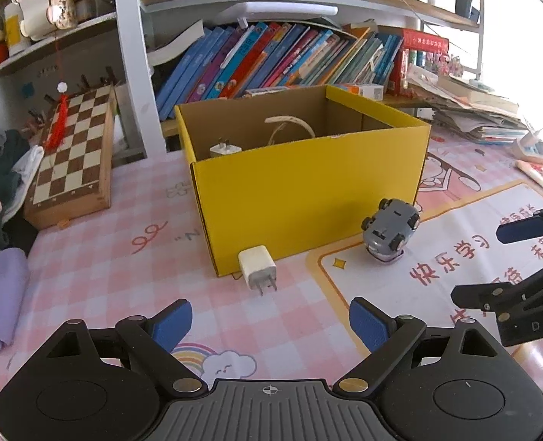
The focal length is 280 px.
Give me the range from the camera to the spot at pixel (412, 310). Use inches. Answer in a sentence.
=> In camera coordinates, the spot at pixel (412, 310) has a depth of 8.6 in.
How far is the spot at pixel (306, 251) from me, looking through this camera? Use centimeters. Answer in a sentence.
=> Measured from the camera, the spot at pixel (306, 251) is 28.5 cm away.
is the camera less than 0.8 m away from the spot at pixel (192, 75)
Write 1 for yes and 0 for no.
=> 1
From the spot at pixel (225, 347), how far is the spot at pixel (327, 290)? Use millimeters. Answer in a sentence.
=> A straight line from the spot at pixel (225, 347) to the spot at pixel (327, 290) would be 103 mm long.
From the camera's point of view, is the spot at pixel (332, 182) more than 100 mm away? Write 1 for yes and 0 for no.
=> 1
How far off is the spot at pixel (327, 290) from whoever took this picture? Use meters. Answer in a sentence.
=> The z-distance from the camera to the spot at pixel (327, 290) is 0.245 m.
